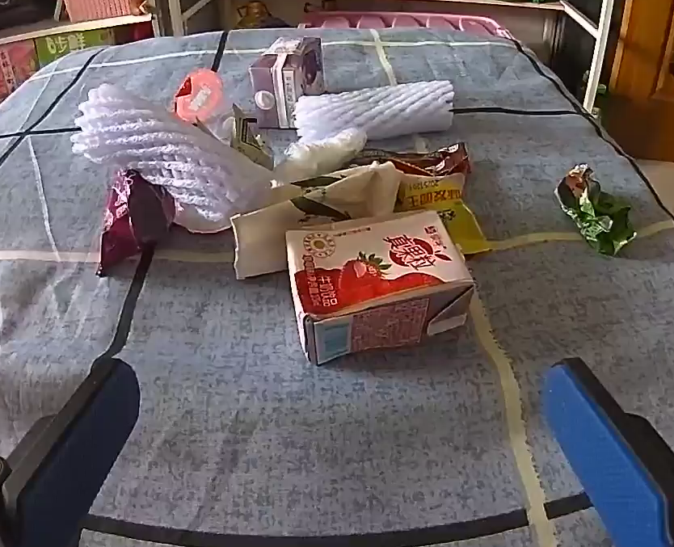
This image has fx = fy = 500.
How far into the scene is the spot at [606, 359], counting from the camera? roughly 20.3 cm
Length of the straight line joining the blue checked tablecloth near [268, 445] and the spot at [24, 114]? roughly 42.5 cm
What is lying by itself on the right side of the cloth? It is a crumpled, mostly green wrapper.
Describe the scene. A pile of drink cartons, wrappers and white foam netting sits on a blue-grey cloth with dark and pale lines. Two blue and black gripper fingers reach in from the bottom corners. Behind the cloth are white posts, a pink plastic item and some boxes.
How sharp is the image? Somewhat soft and grainy
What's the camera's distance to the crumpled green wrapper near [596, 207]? roughly 25.8 cm
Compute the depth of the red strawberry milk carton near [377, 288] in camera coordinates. roughly 20.1 cm
